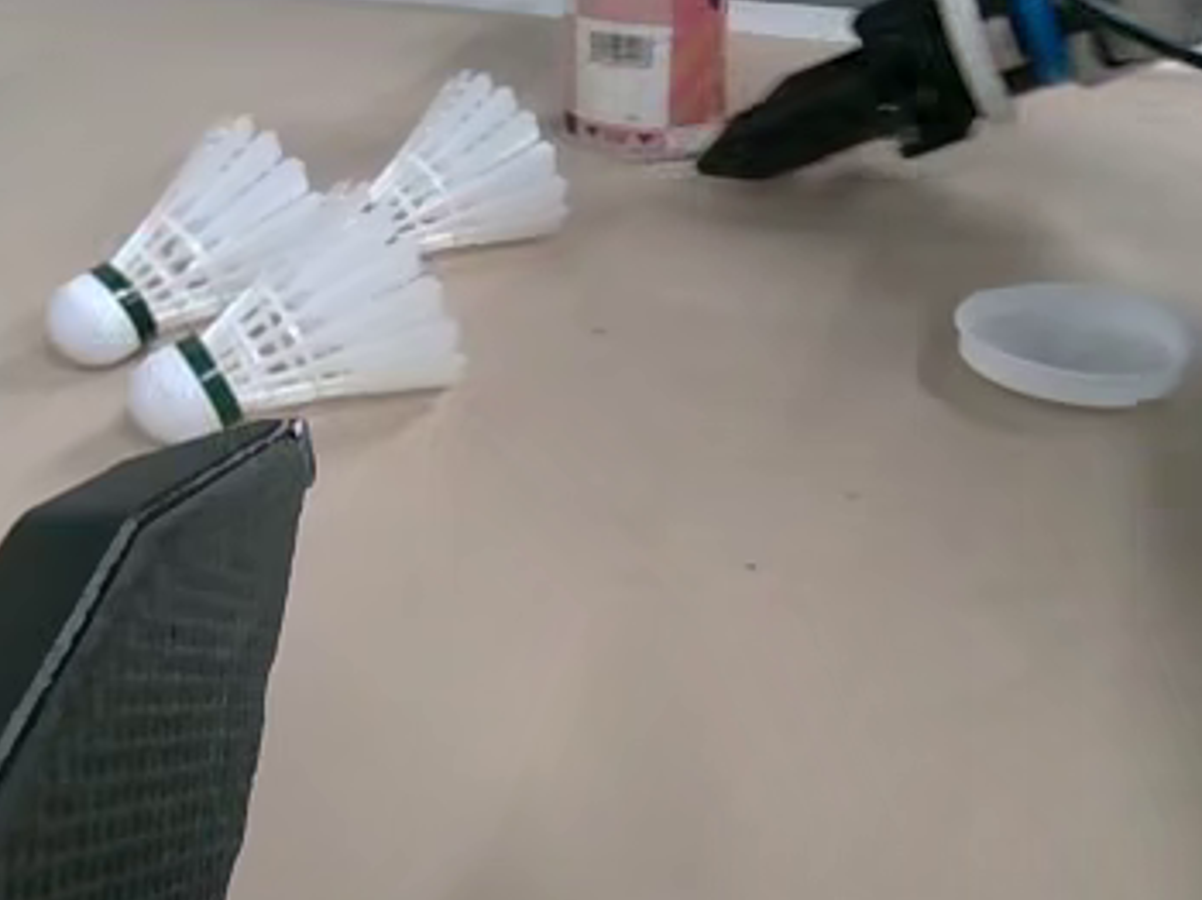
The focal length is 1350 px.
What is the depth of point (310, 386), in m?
0.337
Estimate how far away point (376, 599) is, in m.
0.274
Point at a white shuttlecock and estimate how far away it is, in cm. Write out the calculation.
Pixel: (235, 197)
Endpoints: (81, 362), (280, 149)
Apparent size = √((280 - 81)² + (362 - 149)²) = 291 px
True size ≈ 7.9 cm
Depth = focal length · true size / apparent size = 1350 · 7.9 / 291 = 36.6 cm
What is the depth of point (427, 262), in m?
0.427
